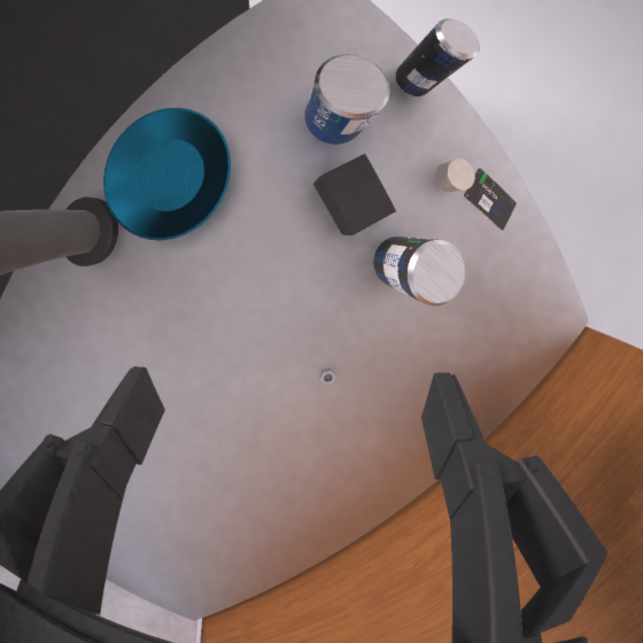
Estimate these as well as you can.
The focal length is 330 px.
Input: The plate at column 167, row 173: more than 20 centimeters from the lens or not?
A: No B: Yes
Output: B
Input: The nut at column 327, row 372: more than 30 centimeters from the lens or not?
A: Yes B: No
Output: A
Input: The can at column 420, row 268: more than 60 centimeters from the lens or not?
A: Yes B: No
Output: B
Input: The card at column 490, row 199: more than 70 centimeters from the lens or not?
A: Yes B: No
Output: B
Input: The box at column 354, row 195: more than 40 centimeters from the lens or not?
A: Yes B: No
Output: B
